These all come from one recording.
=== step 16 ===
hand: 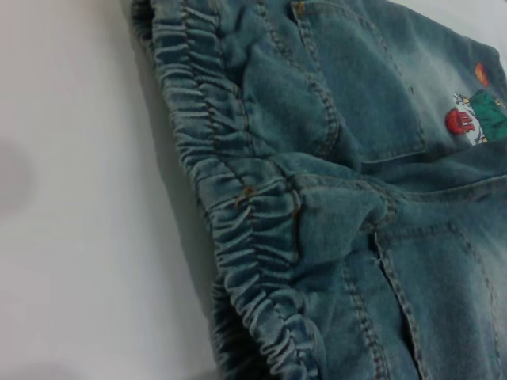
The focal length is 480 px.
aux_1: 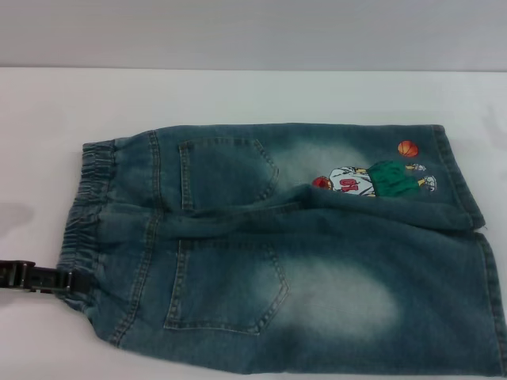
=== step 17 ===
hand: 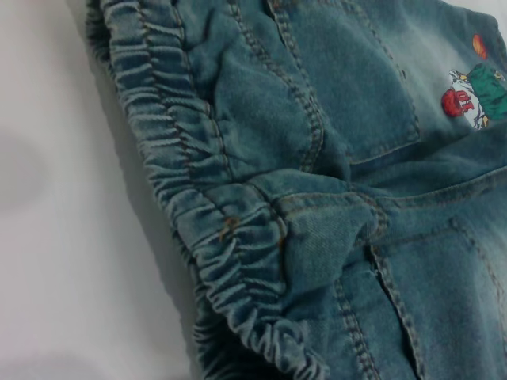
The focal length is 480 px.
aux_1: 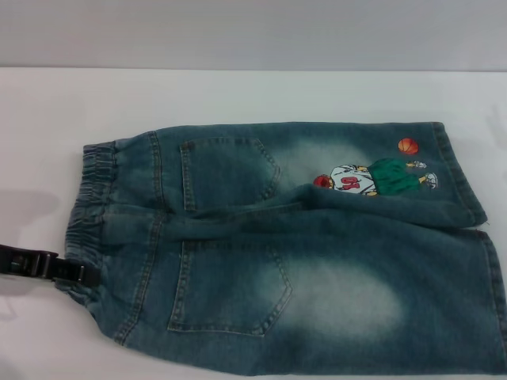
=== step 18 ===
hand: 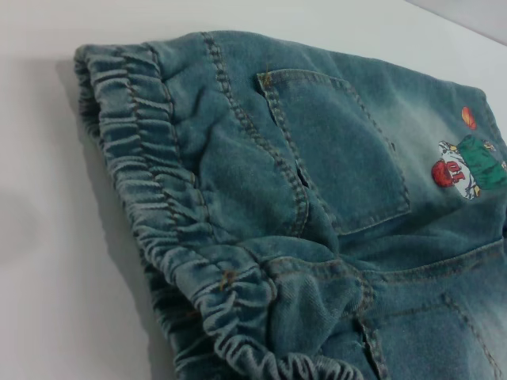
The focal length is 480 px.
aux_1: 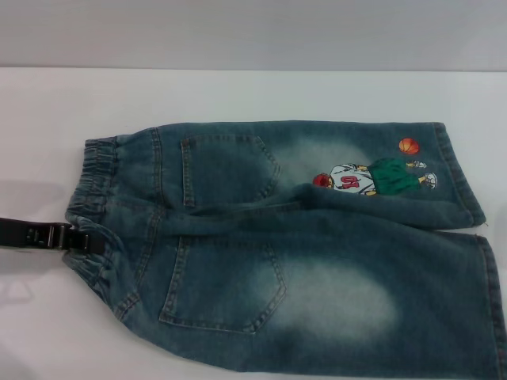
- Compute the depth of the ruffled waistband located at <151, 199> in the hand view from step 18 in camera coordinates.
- 22.8 cm
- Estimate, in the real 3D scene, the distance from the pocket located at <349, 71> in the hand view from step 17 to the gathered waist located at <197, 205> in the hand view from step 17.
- 17.7 cm
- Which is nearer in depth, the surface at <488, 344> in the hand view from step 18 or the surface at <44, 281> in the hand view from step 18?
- the surface at <44, 281> in the hand view from step 18
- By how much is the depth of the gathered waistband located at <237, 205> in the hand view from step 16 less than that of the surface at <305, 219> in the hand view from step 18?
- 4.6 cm
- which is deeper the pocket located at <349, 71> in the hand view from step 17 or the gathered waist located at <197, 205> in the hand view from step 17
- the pocket
